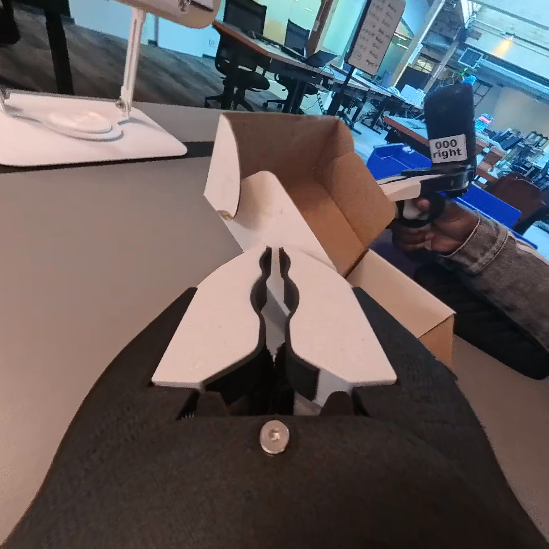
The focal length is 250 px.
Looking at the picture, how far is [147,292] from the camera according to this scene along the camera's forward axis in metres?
0.203

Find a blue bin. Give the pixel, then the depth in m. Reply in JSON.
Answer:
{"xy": [394, 161], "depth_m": 0.403}

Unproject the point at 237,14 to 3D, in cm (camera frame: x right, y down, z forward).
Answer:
(-36.8, -262.5, 241.6)

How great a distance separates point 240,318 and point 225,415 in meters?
0.031

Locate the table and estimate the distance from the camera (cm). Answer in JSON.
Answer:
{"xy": [76, 258], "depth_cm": 20.1}

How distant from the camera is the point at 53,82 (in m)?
1.906

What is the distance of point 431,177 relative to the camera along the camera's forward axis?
240 mm

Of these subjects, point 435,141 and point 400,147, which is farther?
point 400,147

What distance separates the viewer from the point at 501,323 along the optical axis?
328mm

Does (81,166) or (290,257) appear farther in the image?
(81,166)

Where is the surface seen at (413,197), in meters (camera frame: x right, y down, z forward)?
(0.138, -0.077, 0.243)

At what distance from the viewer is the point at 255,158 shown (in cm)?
16.4

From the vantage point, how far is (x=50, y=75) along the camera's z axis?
1.958m

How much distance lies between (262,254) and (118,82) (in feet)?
10.673

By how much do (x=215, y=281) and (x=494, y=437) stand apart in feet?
0.963

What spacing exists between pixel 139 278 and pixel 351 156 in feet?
0.704

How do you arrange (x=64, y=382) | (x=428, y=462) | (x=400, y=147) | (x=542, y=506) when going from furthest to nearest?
(x=400, y=147), (x=542, y=506), (x=64, y=382), (x=428, y=462)

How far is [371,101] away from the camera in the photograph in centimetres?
475.5

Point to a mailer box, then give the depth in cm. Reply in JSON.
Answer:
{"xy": [304, 161], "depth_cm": 21.5}

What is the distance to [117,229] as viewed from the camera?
235 mm
